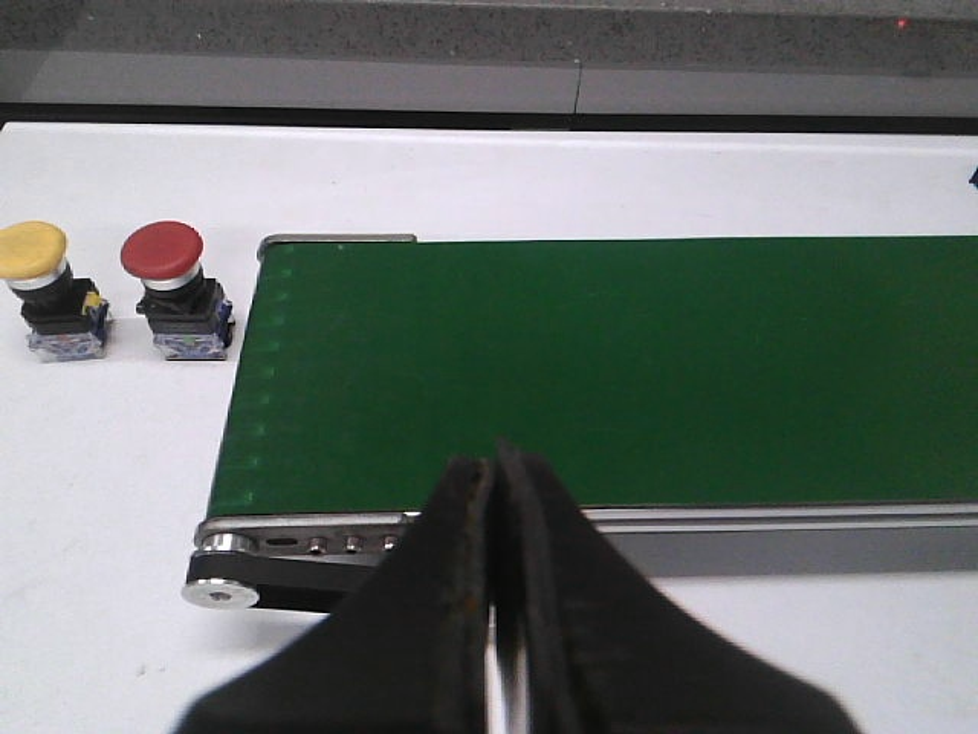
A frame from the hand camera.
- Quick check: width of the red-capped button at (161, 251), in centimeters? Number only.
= 3.7
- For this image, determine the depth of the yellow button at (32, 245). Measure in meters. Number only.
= 0.367
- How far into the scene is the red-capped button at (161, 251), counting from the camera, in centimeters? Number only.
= 36.7
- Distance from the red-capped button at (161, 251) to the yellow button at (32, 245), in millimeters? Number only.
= 62
